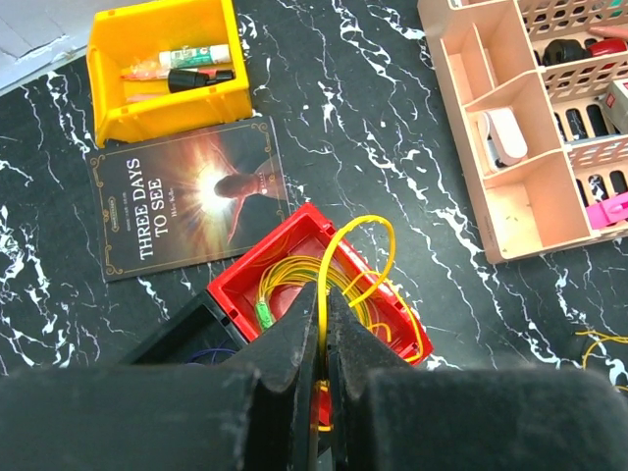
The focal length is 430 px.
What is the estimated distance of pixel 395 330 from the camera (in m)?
0.419

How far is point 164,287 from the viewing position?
1.507ft

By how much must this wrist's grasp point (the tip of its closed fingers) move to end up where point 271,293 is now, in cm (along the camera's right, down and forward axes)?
(-4.6, 4.0, 28.3)

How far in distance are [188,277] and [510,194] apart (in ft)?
1.175

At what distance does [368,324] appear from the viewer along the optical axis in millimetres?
415

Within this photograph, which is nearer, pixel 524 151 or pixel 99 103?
pixel 524 151

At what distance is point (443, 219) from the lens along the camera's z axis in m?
0.454

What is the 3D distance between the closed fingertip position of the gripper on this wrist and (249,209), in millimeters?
322

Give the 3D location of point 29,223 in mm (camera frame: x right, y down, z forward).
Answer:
(-319, -14, 484)

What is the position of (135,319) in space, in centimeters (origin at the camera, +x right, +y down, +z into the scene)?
(-18.9, 8.9, 45.4)

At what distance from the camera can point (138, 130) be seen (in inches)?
17.84

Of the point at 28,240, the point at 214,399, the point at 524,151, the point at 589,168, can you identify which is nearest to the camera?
the point at 214,399

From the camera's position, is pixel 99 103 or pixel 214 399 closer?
pixel 214 399

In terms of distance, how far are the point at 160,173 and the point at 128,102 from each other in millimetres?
101

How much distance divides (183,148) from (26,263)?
0.215 metres

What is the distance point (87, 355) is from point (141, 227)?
0.146 meters

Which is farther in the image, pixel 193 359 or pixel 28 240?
pixel 28 240

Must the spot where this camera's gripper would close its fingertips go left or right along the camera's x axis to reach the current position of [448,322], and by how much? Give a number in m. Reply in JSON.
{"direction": "right", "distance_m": 0.137}

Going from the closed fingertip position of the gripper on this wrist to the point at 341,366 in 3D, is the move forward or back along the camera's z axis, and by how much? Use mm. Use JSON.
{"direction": "back", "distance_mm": 73}

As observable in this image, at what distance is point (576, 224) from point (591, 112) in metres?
0.175

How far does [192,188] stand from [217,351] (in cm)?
17.6

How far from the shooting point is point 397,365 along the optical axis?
0.265ft

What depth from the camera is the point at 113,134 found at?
456mm

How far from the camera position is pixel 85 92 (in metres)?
0.513

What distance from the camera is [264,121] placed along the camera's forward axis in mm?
469

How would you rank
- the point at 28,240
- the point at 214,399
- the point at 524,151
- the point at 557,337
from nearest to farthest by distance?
the point at 214,399
the point at 524,151
the point at 557,337
the point at 28,240

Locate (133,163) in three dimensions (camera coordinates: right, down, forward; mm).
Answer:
(-197, -79, 472)
